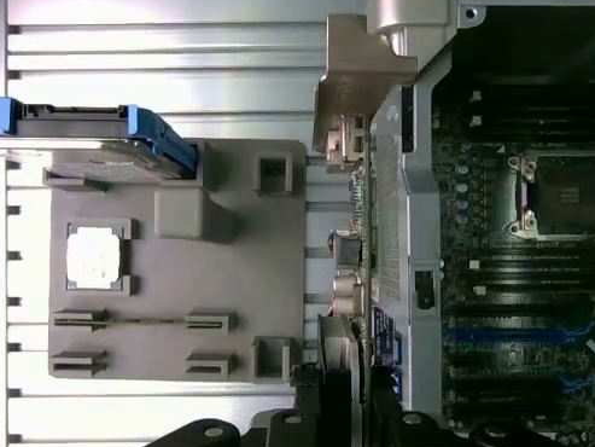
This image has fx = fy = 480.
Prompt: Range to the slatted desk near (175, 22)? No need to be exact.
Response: roughly 0.43 m

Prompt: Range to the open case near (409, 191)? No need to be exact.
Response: roughly 0.25 m

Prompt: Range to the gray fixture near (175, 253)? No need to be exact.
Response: roughly 0.41 m

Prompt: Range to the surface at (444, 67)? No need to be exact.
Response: roughly 0.26 m

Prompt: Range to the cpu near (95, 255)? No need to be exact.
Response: roughly 0.40 m

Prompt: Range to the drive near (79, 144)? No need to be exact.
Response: roughly 0.27 m

